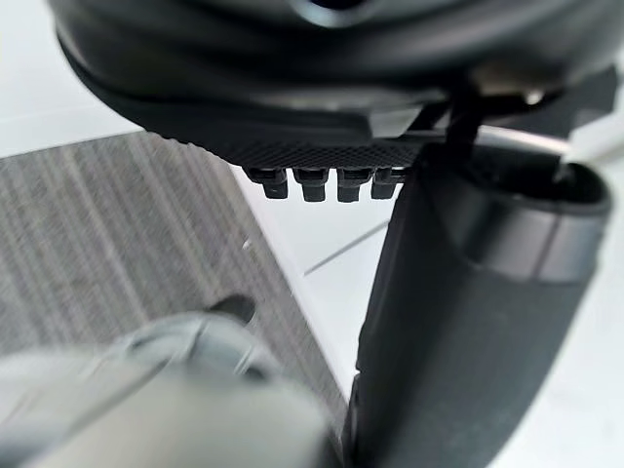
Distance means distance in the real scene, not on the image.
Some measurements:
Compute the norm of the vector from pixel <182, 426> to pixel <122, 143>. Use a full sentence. The actual distance between pixel <182, 426> and pixel <122, 143> is close to 68.4 cm.
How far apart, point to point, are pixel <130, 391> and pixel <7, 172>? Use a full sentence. The straight-line distance between pixel <130, 391> and pixel <7, 172> is 66.1 cm.
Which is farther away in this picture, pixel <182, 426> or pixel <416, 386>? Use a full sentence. From the camera's viewpoint, the farther of pixel <182, 426> and pixel <416, 386> is pixel <182, 426>.
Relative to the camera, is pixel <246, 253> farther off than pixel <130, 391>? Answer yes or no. Yes.
